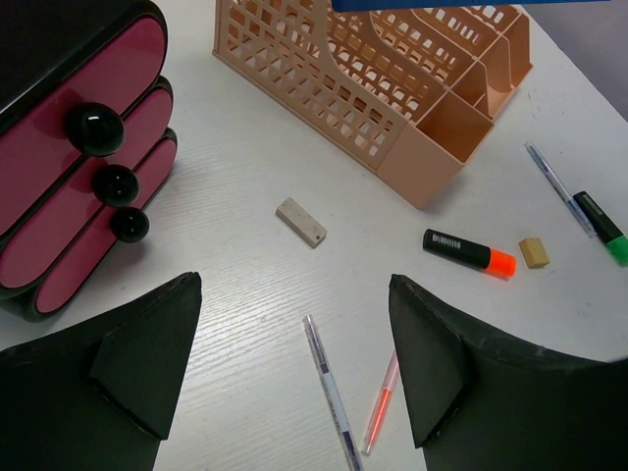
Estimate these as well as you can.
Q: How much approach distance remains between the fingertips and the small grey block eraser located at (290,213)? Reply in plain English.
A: The along-axis distance from the fingertips to the small grey block eraser located at (290,213) works out to 7.3 inches.
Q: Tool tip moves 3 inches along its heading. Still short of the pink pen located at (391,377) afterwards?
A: no
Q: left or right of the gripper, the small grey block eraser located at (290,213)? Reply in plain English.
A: Horizontally, the small grey block eraser located at (290,213) is offset from the gripper to the left.
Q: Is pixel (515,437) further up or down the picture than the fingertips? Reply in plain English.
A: Pixel (515,437) is further down in the picture.
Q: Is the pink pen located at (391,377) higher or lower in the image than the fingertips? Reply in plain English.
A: In the image, the pink pen located at (391,377) appears lower than the fingertips.
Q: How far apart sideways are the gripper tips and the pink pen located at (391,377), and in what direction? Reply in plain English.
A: The left/right gap between the gripper fingers and the pink pen located at (391,377) measures 3.2 inches to the right.
